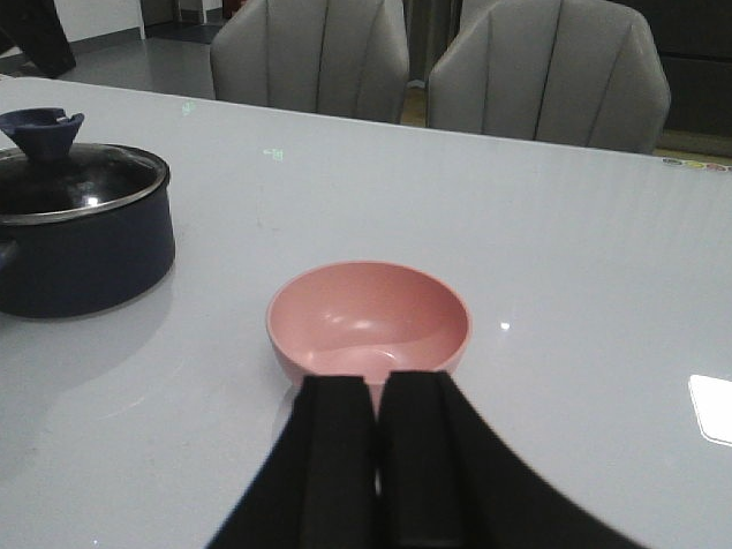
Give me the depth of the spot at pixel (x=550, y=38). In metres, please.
around 1.220m
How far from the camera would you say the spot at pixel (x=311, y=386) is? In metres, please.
around 0.106m
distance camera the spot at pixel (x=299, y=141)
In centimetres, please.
around 83.4cm
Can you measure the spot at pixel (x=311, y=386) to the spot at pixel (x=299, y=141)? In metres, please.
around 0.764m
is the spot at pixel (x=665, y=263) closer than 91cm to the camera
yes
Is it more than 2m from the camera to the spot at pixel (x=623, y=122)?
no
